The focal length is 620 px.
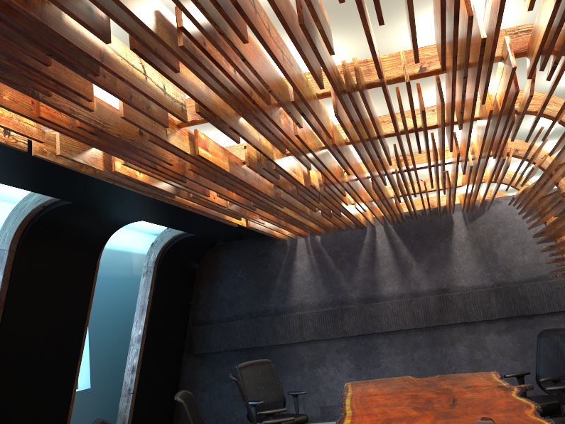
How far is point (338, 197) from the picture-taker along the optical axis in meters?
7.12

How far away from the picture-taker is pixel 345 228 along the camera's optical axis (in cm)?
1023

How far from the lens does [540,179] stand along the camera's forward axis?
20.9 feet

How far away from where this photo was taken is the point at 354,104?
395 centimetres

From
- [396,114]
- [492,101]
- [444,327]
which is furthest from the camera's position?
[444,327]

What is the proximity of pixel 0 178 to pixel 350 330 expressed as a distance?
6523mm

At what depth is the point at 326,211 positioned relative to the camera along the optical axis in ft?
26.9

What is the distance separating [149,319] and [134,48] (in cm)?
716

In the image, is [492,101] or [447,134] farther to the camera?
[447,134]

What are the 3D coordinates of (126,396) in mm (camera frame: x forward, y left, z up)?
(9213, 2240, -2615)

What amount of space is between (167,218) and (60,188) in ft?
7.34

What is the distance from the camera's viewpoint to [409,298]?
32.9 feet

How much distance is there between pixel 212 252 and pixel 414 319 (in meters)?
3.53

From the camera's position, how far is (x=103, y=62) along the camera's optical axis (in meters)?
2.88

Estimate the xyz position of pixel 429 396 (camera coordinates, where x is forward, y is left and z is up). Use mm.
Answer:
(6060, -1361, -1694)

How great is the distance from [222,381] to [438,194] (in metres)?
5.03

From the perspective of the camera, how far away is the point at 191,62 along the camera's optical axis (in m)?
3.04

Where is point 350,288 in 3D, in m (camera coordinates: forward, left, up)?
(10.28, -1.09, -1.21)

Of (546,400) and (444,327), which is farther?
(444,327)

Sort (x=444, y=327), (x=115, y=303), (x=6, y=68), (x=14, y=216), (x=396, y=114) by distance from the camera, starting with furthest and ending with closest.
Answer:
1. (x=115, y=303)
2. (x=444, y=327)
3. (x=14, y=216)
4. (x=396, y=114)
5. (x=6, y=68)

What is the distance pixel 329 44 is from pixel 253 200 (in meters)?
3.82

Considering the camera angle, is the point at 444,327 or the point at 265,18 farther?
the point at 444,327

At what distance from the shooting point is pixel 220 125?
4057mm
